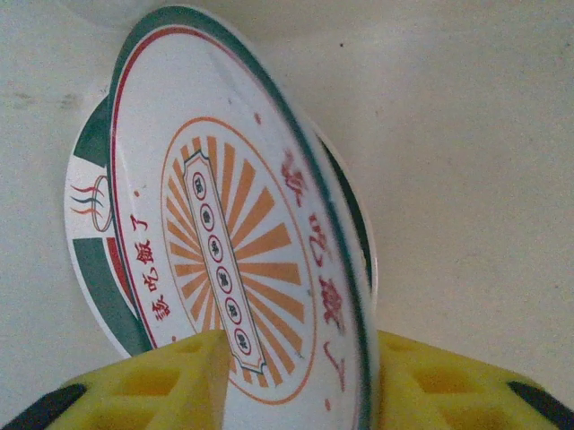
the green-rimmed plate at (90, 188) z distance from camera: 20 cm
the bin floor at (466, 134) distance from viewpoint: 13 cm
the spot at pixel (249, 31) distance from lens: 15 cm
